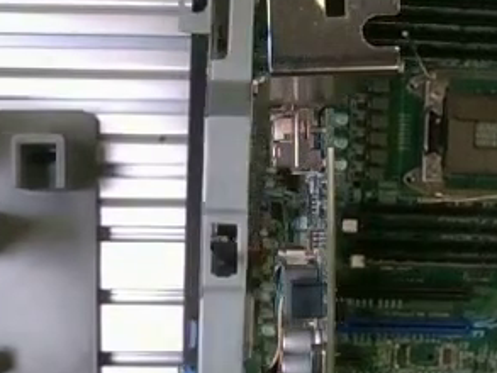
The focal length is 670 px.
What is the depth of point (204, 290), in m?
0.248
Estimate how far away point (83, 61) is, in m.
0.412
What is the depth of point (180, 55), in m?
0.412
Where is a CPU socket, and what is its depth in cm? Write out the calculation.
Pixel: (496, 133)
Opposite edges: (489, 196), (493, 77)
Apparent span = sqrt((493 - 489)^2 + (196 - 77)^2) = 119 px
True span ≈ 7.1 cm
Distance = focal length * true span / apparent span = 670 * 7.1 / 119 = 40.0 cm
